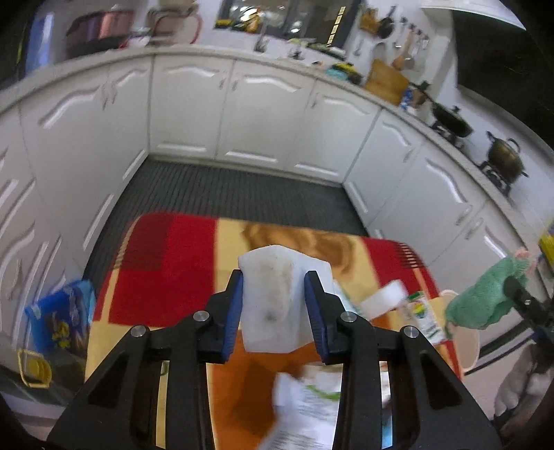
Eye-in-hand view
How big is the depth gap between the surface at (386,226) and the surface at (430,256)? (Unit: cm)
32 centimetres
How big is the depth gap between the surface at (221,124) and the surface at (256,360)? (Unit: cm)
94 centimetres
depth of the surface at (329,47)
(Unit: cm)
123 centimetres
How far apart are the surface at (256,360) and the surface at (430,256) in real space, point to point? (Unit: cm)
89 centimetres
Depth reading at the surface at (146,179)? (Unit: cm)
108 centimetres
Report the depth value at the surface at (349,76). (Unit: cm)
122 centimetres
